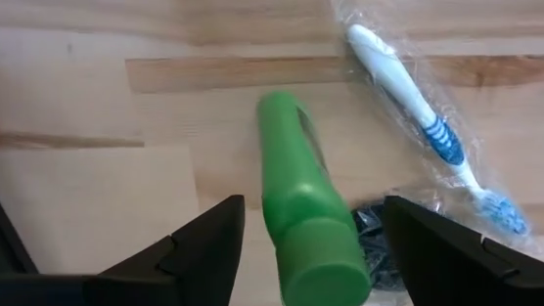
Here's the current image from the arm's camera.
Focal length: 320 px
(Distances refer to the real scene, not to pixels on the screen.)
What's the length of the vector from the spot at (243, 164) to the spot at (429, 239)?

The distance from the spot at (243, 164) to the spot at (429, 239) is 10.7 centimetres.

Quick one: the spot at (112, 6) nearer the lens than the spot at (243, 164)?

yes

how much deeper in the frame is the spot at (195, 208) than the spot at (429, 239)

The front-to-back separation from the spot at (429, 239) back to the spot at (195, 208) is 10.5 centimetres.

I'd like the distance from the camera to the spot at (447, 153).

The camera is separated from the spot at (447, 153) by 15.8 centimetres.

How far away does the spot at (461, 255) sit from the point where this was shot?

The camera sees the spot at (461, 255) at a depth of 6.3 centimetres.

What's the z-distance of the spot at (153, 232) from the camera?

The spot at (153, 232) sits 18.6 centimetres from the camera.

